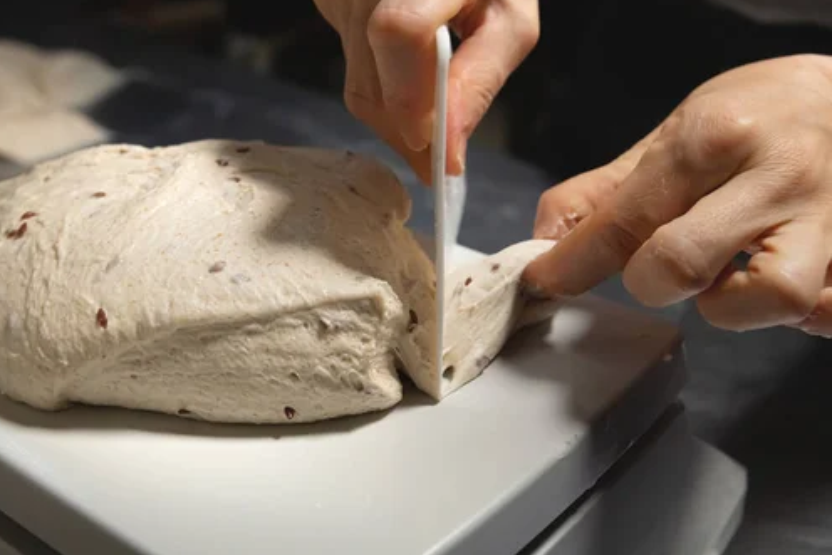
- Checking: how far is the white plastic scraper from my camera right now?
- 19.4 inches
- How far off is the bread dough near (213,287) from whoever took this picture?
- 19.0 inches
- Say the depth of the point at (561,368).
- 20.1 inches
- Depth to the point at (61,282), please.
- 19.5 inches
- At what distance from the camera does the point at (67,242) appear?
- 20.0 inches
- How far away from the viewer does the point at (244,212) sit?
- 20.3 inches
